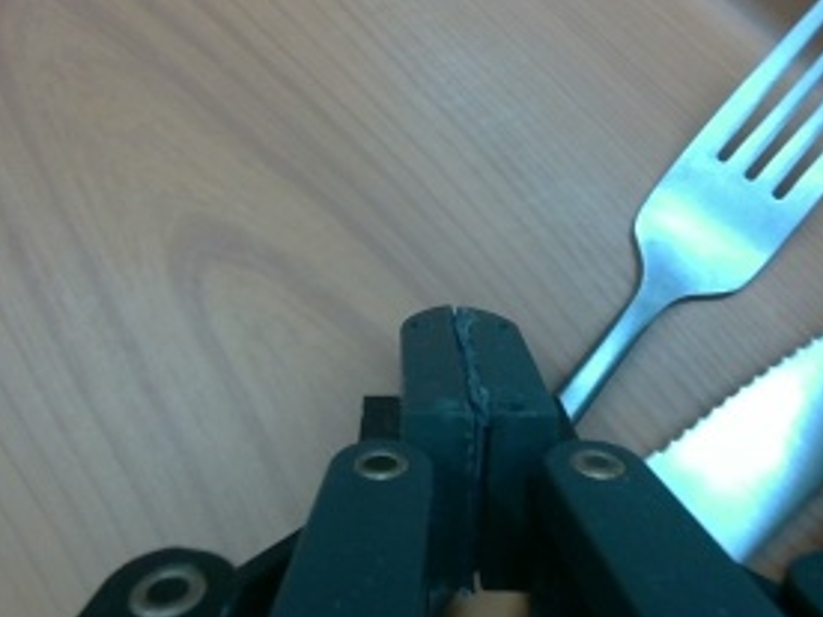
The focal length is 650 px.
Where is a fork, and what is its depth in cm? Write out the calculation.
Pixel: (732, 201)
Edges: (698, 137), (802, 222)
Span in pixels = sqrt((802 - 698)^2 + (222 - 137)^2) = 134 px
Actual span: about 2.4 cm
Distance = focal length * actual span / span in pixels = 650 * 2.4 / 134 = 11.6 cm
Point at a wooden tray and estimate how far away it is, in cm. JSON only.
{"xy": [138, 177], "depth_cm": 13.1}
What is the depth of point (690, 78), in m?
0.127
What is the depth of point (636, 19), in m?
0.132
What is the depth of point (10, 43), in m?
0.144
